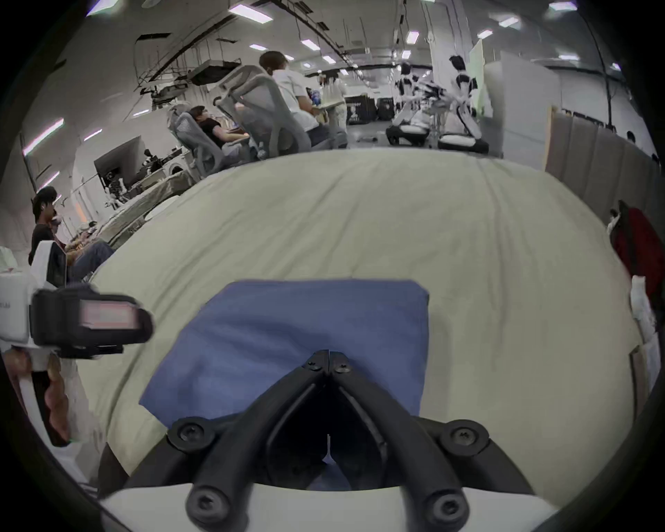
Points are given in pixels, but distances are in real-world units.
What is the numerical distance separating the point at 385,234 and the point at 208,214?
483 millimetres

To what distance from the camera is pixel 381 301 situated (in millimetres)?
150

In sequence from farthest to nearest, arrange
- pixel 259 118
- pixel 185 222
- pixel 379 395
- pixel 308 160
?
pixel 259 118 > pixel 308 160 > pixel 185 222 > pixel 379 395

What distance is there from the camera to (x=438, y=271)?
0.696ft

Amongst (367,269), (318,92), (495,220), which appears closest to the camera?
(367,269)

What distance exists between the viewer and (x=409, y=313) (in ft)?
0.46

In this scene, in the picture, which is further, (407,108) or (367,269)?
(407,108)

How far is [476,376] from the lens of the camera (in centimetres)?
12.1

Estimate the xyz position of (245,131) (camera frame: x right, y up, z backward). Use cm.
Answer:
(-53.7, 83.8, -96.0)

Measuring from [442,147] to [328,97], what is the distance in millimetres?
2000

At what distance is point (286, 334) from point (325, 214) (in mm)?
254

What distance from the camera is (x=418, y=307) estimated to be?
0.14 meters

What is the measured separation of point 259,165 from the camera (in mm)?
839

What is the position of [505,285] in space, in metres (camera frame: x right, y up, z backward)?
(0.208, -0.024, -0.177)

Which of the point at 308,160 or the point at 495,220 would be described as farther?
the point at 308,160

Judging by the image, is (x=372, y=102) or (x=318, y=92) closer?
(x=318, y=92)

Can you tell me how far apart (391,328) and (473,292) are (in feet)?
0.41

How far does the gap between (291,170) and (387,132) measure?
10.044 feet

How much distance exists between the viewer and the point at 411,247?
251mm

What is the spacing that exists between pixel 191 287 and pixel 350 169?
0.52m

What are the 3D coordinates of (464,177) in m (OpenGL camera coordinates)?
(0.365, 0.244, -0.428)

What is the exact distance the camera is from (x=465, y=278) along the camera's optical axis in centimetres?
19.7

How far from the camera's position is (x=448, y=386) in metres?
0.12
